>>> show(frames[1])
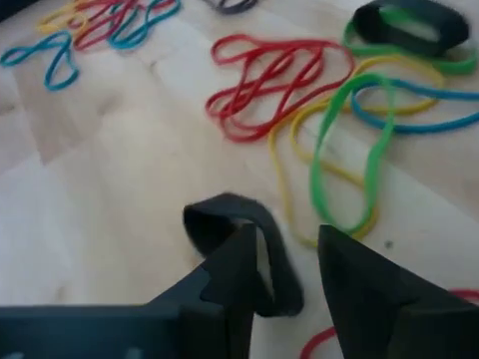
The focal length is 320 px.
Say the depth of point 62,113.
Close to 229 millimetres.

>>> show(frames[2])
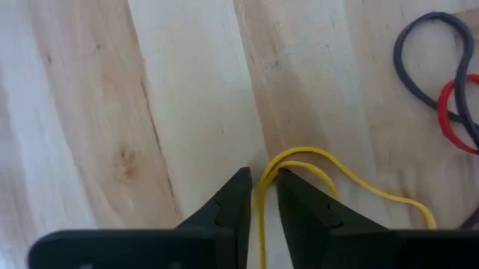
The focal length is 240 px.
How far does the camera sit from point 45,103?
75 millimetres.

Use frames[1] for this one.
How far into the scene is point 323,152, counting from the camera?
About 141 millimetres.

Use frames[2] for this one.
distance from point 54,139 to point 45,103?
It comes to 12 millimetres.

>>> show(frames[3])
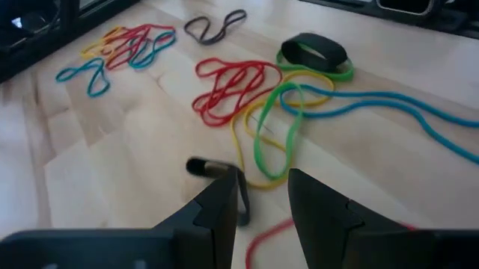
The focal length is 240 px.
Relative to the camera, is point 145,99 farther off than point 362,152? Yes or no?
yes

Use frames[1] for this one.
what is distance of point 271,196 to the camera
Roughly 137 millimetres from the viewpoint.

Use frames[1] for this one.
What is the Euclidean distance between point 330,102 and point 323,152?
27 millimetres or so.

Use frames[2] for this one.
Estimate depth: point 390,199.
It's about 76 millimetres away.

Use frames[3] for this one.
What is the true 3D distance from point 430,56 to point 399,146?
Somewhere around 85 millimetres.

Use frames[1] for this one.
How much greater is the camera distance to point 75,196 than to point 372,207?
It's 57 millimetres farther away.

